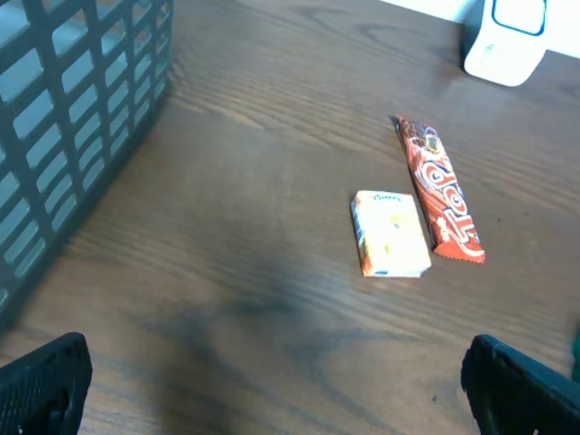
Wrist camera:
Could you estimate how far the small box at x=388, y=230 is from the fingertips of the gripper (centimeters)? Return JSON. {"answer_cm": 26.0}
